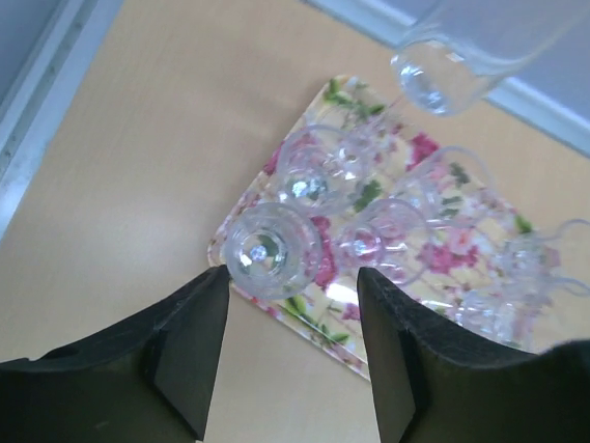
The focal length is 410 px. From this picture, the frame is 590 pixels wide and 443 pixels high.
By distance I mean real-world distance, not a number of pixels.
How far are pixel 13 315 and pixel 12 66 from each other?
195 mm

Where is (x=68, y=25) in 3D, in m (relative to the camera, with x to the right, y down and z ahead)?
(-0.188, -0.163, 0.344)

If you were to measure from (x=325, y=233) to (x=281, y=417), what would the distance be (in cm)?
15.4

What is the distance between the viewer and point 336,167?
1.175ft

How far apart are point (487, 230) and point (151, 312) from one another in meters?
0.369

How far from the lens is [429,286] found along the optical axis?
36.8cm

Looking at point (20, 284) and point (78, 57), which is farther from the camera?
point (78, 57)

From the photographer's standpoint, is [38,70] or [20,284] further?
[38,70]

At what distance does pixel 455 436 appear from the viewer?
59 mm

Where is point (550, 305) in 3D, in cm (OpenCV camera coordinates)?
(26.3, 8.7, 40.5)

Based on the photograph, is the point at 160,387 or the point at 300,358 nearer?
the point at 160,387

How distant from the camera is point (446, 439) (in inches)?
2.45

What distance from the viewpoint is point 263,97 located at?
35.6 cm

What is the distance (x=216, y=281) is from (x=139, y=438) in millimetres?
62

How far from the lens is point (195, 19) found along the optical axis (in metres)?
0.351

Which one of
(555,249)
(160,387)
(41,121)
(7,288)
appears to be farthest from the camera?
(555,249)

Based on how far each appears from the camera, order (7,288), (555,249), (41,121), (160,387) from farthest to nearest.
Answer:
(555,249) > (41,121) > (7,288) > (160,387)

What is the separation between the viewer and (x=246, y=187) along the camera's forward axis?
341 mm

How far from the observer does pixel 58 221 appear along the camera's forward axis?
0.304m

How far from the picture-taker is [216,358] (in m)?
0.134

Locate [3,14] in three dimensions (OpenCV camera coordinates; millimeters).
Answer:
(-212, -151, 304)

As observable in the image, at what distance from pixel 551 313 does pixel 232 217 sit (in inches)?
13.29

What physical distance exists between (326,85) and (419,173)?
0.118 metres
